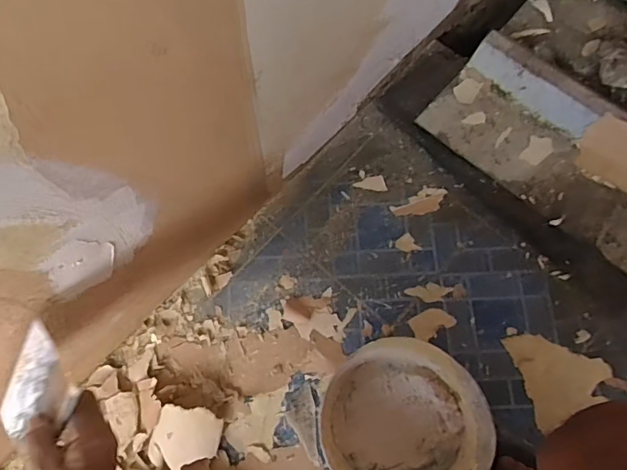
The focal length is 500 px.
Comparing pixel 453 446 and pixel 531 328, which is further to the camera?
pixel 531 328

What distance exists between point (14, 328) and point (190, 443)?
249 mm

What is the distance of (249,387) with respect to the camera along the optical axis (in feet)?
2.022

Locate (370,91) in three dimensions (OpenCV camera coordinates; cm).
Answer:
(8.2, -20.7, 74.0)

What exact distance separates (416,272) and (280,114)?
10.93 inches

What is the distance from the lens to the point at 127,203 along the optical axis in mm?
439

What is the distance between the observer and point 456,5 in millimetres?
791

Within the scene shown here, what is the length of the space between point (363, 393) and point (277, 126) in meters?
0.338

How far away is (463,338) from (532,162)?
27.5 centimetres

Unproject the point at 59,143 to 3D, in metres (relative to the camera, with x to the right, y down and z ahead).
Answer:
(-0.170, -0.061, 0.334)

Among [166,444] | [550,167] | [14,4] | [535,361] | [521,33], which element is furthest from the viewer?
[521,33]

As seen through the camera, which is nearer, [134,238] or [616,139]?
[134,238]

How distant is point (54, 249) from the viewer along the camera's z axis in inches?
15.80

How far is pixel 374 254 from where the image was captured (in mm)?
681

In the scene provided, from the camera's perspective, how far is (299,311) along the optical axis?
0.649m

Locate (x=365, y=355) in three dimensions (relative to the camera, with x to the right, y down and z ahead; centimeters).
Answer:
(6.1, 14.3, 58.3)

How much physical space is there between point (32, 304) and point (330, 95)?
419mm

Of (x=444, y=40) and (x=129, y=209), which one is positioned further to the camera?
(x=444, y=40)

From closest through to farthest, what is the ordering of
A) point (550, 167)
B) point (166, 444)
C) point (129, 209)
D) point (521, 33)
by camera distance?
point (129, 209) < point (166, 444) < point (550, 167) < point (521, 33)

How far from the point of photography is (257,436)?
0.596 metres

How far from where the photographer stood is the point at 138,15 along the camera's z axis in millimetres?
321

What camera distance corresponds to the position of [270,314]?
648 millimetres

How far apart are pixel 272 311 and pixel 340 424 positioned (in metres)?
0.166
